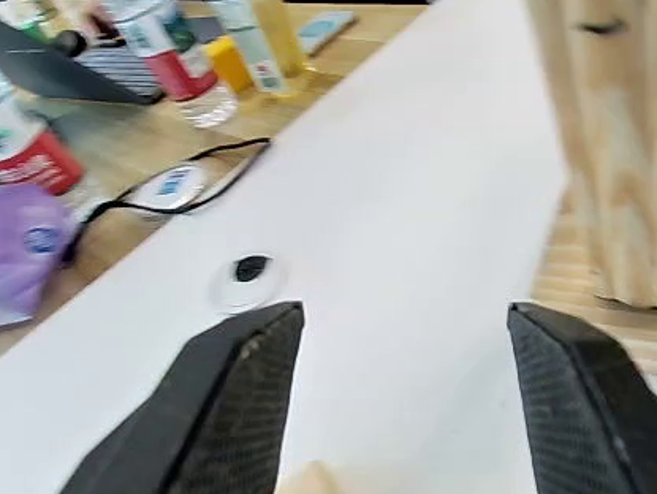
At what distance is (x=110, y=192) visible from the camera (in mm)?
555

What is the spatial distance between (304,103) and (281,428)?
1.656 ft

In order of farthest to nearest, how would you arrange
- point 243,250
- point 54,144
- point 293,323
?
point 54,144, point 243,250, point 293,323

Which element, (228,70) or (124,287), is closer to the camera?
(124,287)

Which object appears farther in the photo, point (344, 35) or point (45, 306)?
point (344, 35)

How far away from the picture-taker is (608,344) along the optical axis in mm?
66

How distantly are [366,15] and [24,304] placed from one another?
52.7cm

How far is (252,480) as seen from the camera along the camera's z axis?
7.3cm

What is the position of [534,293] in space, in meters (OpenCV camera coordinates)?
(0.118, 0.027, 0.261)

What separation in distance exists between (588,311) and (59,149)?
1.636 ft

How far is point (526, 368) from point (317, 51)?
617 mm

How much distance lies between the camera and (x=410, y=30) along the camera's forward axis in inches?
21.93

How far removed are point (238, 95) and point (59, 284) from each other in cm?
30.4

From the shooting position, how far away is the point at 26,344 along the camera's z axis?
393mm

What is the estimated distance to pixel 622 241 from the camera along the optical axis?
190 millimetres

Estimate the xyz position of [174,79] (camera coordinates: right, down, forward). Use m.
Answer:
(-0.164, -0.181, 0.564)

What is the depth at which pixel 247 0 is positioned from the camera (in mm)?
527

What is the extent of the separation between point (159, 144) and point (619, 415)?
0.607 meters

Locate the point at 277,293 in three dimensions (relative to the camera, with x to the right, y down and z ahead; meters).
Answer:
(-0.034, 0.033, 0.338)

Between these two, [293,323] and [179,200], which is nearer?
[293,323]

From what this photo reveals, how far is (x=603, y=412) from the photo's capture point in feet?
0.185

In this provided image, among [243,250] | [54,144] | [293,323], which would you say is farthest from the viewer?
[54,144]

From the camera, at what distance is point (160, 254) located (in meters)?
0.416
